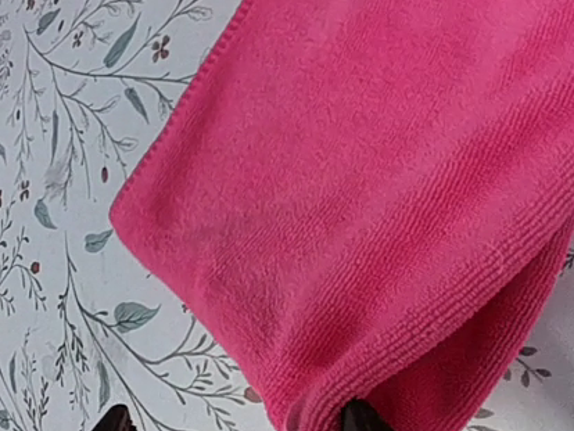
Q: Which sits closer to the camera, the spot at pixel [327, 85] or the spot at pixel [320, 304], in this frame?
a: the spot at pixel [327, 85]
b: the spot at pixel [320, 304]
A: b
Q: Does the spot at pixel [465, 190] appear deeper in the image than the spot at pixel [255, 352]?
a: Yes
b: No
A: b
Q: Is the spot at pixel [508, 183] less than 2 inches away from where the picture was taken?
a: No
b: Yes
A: a
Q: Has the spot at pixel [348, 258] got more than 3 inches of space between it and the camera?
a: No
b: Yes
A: b
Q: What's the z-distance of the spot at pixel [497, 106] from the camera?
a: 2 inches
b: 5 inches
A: b
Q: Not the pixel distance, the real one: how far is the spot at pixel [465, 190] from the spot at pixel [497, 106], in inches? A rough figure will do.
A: 1 inch
